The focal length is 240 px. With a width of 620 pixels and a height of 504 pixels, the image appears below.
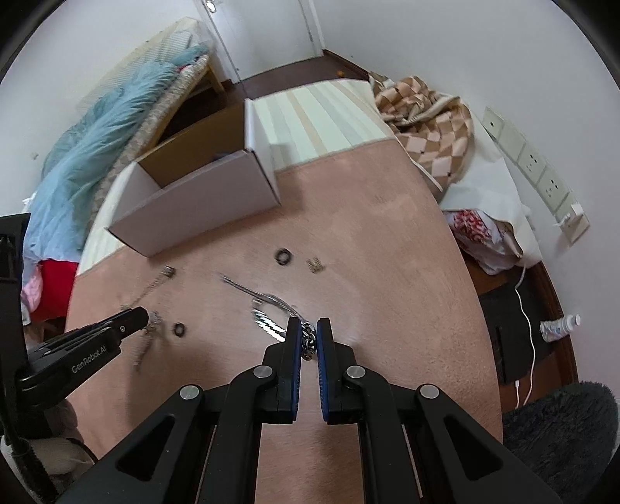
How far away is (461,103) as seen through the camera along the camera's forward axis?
453 mm

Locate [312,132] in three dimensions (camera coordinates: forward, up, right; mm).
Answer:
(275, 168, 6)

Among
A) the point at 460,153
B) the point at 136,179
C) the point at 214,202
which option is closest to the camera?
the point at 214,202

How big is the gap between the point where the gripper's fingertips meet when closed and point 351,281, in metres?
0.060

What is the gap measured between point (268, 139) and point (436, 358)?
1.025 ft

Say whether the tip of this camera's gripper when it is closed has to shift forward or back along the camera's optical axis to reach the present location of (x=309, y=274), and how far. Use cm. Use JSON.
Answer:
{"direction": "forward", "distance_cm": 5.7}

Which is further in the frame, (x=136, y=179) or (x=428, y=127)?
(x=428, y=127)

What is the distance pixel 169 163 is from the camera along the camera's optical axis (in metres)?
0.264

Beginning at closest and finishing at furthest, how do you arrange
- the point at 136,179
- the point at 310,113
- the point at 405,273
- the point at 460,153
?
1. the point at 405,273
2. the point at 136,179
3. the point at 310,113
4. the point at 460,153

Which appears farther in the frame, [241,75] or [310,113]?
[241,75]

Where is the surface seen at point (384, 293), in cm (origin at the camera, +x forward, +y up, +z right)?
(16.6, -2.1, 5.5)

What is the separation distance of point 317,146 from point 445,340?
24.0cm

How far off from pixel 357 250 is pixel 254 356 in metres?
0.114

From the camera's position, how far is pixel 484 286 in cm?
53.1

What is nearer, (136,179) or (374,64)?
(136,179)

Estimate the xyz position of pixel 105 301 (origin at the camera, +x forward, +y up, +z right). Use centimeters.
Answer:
(23.8, -5.2, -27.9)

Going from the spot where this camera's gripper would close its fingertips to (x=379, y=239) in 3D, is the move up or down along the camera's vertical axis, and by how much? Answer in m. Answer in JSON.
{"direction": "up", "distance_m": 0.056}

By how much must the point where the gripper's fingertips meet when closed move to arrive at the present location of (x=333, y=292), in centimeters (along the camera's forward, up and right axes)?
(4.6, 1.5, 1.7)

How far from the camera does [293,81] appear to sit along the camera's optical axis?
1.442 m

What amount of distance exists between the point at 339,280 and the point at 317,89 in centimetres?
36.5

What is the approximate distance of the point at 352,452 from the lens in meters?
0.119

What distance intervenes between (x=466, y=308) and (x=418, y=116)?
0.683 metres

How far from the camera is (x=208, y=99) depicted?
1.740m

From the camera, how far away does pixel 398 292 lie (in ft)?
0.535

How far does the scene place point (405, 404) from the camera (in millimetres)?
60

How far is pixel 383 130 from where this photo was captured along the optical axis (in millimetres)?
249

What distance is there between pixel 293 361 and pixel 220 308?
0.129 meters
